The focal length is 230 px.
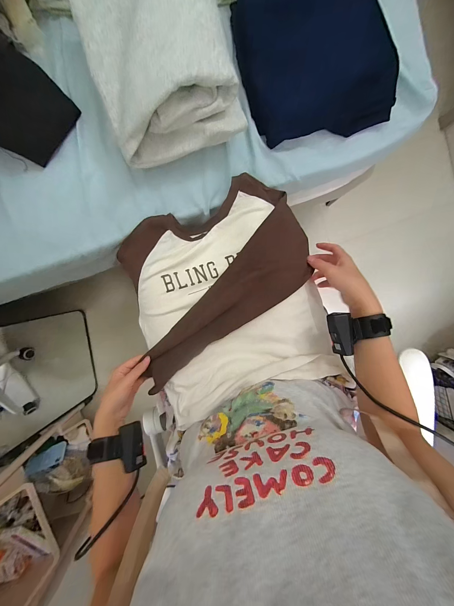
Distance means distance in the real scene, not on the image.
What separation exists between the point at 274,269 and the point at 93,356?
3.003 ft

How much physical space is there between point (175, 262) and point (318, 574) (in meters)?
0.42

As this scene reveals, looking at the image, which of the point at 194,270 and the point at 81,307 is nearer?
the point at 194,270

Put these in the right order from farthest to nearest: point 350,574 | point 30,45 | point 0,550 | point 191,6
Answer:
point 0,550 → point 30,45 → point 191,6 → point 350,574

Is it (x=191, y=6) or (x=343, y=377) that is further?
(x=343, y=377)

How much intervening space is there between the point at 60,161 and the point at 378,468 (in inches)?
24.83

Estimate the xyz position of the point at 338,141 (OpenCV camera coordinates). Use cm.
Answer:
(21.1, -30.5, 43.9)

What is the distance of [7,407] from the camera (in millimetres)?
1211

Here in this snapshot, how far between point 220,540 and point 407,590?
126mm

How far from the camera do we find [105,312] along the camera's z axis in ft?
3.27

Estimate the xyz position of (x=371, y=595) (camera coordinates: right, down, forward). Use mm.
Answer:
(89, 180, 143)

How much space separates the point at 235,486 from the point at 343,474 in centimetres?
9.9

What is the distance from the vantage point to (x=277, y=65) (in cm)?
38.5

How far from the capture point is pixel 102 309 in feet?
3.23

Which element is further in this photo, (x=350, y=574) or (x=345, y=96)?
(x=345, y=96)

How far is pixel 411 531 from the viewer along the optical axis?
0.17m

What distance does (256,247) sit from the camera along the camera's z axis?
16.71 inches

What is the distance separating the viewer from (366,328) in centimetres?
37.4

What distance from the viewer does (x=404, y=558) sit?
152 mm

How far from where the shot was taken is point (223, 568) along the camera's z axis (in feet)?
0.56

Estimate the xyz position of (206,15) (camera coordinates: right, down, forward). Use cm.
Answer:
(-2.7, -37.7, 30.5)

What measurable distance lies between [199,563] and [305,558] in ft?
0.26

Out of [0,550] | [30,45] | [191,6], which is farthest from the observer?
[0,550]
